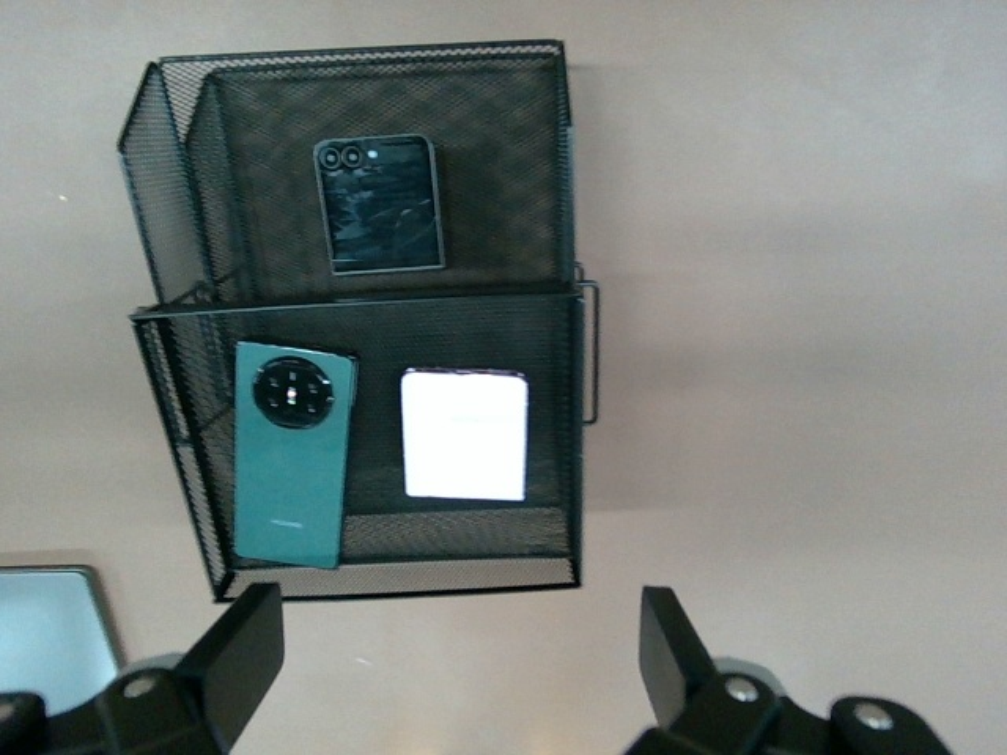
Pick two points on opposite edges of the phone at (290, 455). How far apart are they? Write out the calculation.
Actual size ≈ 6.7 cm
Edge pixels: (236, 450), (344, 460)
Size in pixels = √((344 − 236)² + (460 − 450)²) = 108 px
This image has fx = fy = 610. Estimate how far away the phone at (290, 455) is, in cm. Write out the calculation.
Depth = focal length × actual size ÷ size in pixels = 610 × 6.7 ÷ 108 = 37.8 cm
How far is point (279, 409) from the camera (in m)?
0.367
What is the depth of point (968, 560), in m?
0.582
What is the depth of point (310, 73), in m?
0.422
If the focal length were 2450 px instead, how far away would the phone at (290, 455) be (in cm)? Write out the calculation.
Depth = focal length × actual size ÷ size in pixels = 2450 × 6.7 ÷ 108 = 152.0 cm
